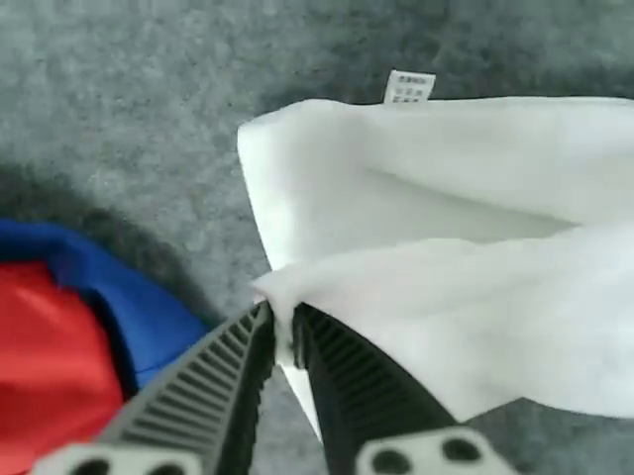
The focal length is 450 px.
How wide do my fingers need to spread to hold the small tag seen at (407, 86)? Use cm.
~1.1 centimetres
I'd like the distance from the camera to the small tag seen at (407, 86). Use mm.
~164 millimetres
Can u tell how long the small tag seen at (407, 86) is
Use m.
~0.017 metres
